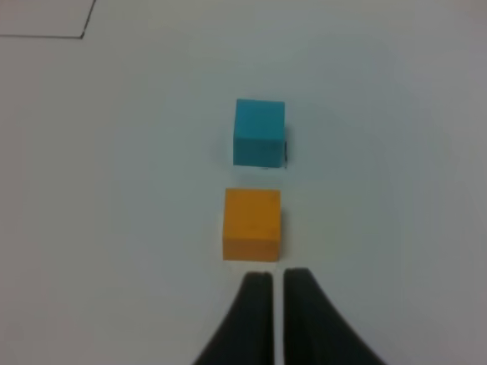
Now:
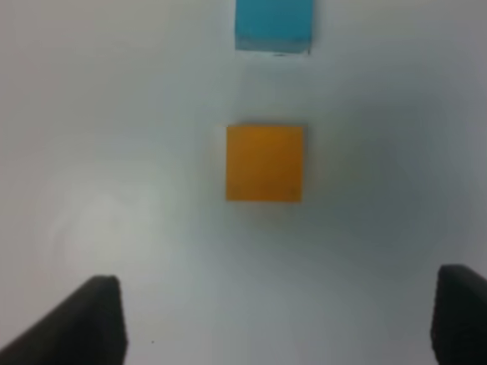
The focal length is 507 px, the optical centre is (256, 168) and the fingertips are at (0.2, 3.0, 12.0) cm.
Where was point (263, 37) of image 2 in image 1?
[252, 141]
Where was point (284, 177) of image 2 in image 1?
[267, 217]
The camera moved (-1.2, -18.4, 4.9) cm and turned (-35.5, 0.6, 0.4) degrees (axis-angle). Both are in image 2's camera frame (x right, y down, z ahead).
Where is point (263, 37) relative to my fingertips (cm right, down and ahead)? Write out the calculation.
Match in image 1: (252, 141)
Lens distortion: small
Without the rotation = (252, 141) rotated by (35.5, -0.6, -0.4) degrees = (243, -236)
Disparity in y = -236 - 37 = -273 px
Pixels from centre = -236 - 168 = -404 px
Depth = (focal length * move down - pixels from centre * move ahead) / disparity = (507 * (-18.4) - (-404) * 4.9) / (-273) = (-9328.8 - (-1979.6)) / (-273) = -7349.2 / (-273) = 26.9 cm
Right of the camera = (x - centre x) * depth / focal length = (263 - 256) * 26.9 / 507 = 0.4 cm
Down from the camera = (y - centre y) * depth / focal length = (37 - 168) * 26.9 / 507 = -7.0 cm
Offset = (right, down, depth) - fingertips = (0.4, -7.0, 26.9) - (0.2, 3.0, 12.0) = (0.2, -10.0, 14.9) cm
Between the fingers? no
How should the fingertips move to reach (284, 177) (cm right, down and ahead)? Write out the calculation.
Match in image 1: (267, 217)
Lens distortion: small
Without the rotation = (267, 217) rotated by (35.5, -0.6, -0.4) degrees = (262, -125)
Disparity in y = -125 - 177 = -302 px
Pixels from centre = -125 - 168 = -293 px
Depth = (focal length * move down - pixels from centre * move ahead) / disparity = (507 * (-18.4) - (-293) * 4.9) / (-302) = (-9328.8 - (-1435.7)) / (-302) = -7893.1 / (-302) = 26.1 cm
Right of the camera = (x - centre x) * depth / focal length = (284 - 256) * 26.1 / 507 = 1.4 cm
Down from the camera = (y - centre y) * depth / focal length = (177 - 168) * 26.1 / 507 = 0.5 cm
Offset = (right, down, depth) - fingertips = (1.4, 0.5, 26.1) - (0.2, 3.0, 12.0) = (1.2, -2.5, 14.1) cm
Between the fingers? no
